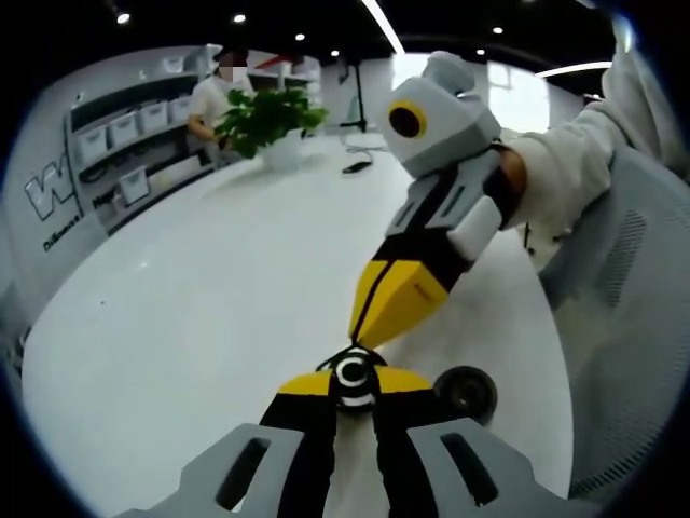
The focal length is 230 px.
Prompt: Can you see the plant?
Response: Yes.

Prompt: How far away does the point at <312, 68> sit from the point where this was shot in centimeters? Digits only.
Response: 303.0

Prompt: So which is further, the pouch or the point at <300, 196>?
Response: Can't see any pouch.

